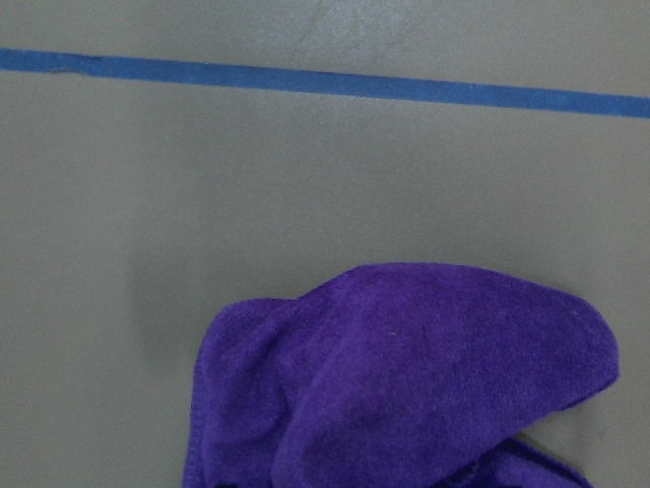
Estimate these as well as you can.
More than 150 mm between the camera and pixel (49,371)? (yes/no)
Yes.
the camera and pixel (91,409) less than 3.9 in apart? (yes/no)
No.
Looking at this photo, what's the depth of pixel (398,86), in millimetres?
218 mm.
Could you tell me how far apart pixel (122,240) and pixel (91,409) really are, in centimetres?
8 cm.
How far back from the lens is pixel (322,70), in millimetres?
217 mm.
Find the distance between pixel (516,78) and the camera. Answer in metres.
0.22 m.
